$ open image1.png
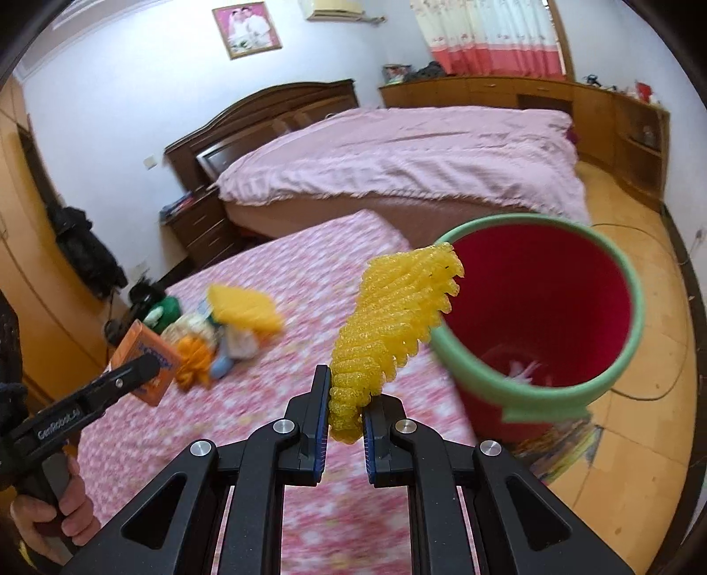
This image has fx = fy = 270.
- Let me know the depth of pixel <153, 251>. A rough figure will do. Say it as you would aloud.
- one hundred sixty-nine centimetres
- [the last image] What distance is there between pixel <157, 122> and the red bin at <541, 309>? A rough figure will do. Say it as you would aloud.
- two hundred forty centimetres
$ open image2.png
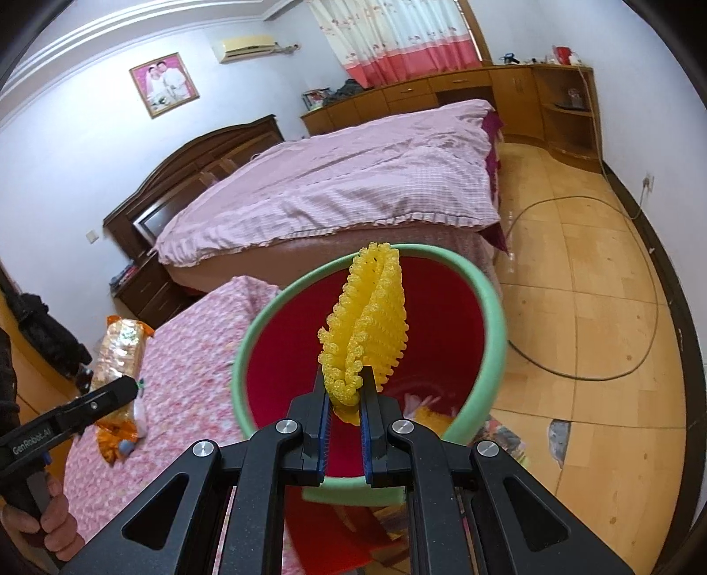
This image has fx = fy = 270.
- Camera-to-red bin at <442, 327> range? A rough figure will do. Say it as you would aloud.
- thirty-one centimetres
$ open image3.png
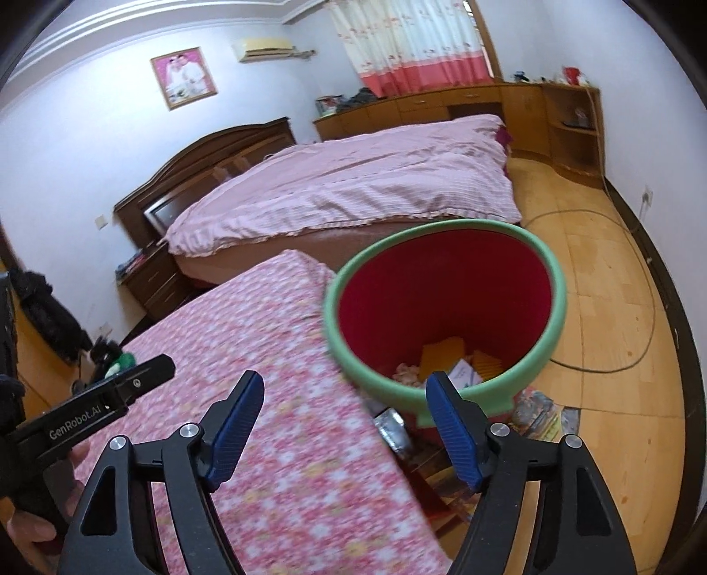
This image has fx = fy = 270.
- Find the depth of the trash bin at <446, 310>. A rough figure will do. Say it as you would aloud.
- forty centimetres
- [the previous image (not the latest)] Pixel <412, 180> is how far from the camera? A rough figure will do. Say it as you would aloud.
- fifty-seven centimetres
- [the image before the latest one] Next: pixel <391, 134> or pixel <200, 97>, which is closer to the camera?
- pixel <391, 134>
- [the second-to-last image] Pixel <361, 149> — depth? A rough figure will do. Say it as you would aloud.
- one hundred eleven centimetres
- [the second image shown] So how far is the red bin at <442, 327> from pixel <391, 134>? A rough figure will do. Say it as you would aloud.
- one hundred twenty-one centimetres
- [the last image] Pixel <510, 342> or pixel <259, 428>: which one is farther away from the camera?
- pixel <510, 342>
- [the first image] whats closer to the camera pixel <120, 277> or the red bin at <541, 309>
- the red bin at <541, 309>
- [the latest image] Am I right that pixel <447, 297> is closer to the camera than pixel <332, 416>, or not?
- no
